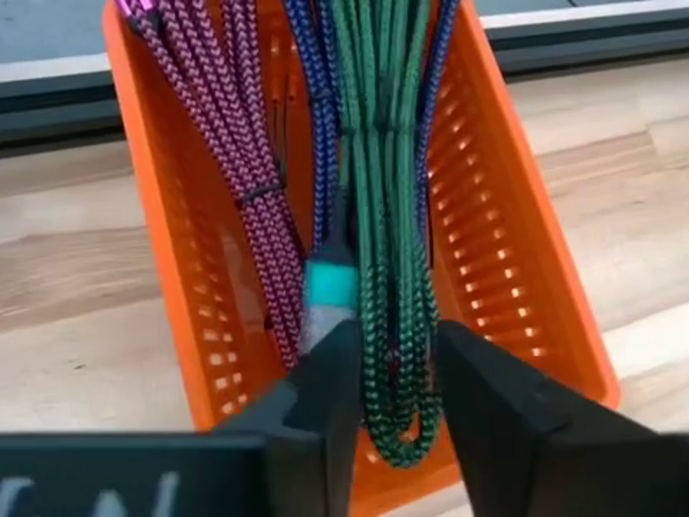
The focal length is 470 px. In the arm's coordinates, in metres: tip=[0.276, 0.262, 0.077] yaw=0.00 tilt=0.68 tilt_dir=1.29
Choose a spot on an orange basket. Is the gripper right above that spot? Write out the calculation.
Orange basket: at (527, 287)
Where the gripper would land: (402, 343)
Error right in the picture ≈ 0.053 m
Error up in the picture ≈ 0.024 m
Picture right, in the arm's axes = (cos(yaw), sin(yaw)) = (cos(0.00), sin(0.00)) = (1.000, 0.000)
Picture up, in the arm's axes = (-sin(yaw), cos(yaw)) = (0.000, 1.000)
Move = error right × picture right + error up × picture up = 0.053 × (1.000, 0.000) + 0.024 × (0.000, 1.000) = (0.053, 0.024) m
Goal = tip + move = (0.276, 0.262) + (0.053, 0.024) = (0.329, 0.286) m
Distance to move = √(0.053² + 0.024²) = 0.058 m
Lined up (within 0.02 m)? 0.058 ≥ 0.02, so no
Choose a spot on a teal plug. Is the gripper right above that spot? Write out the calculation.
Teal plug: at (329, 287)
Where the gripper would land: (402, 343)
Error right in the picture ≈ -0.017 m
Error up in the picture ≈ 0.014 m
Picture right, in the arm's axes = (cos(yaw), sin(yaw)) = (cos(0.00), sin(0.00)) = (1.000, 0.000)
Picture up, in the arm's axes = (-sin(yaw), cos(yaw)) = (0.000, 1.000)
Move = error right × picture right + error up × picture up = -0.017 × (1.000, 0.000) + 0.014 × (0.000, 1.000) = (-0.017, 0.014) m
Goal = tip + move = (0.276, 0.262) + (-0.017, 0.014) = (0.259, 0.276) m
Distance to move = √((-0.017)² + 0.014²) = 0.022 m
Lined up (within 0.02 m)? 0.022 ≥ 0.02, so no
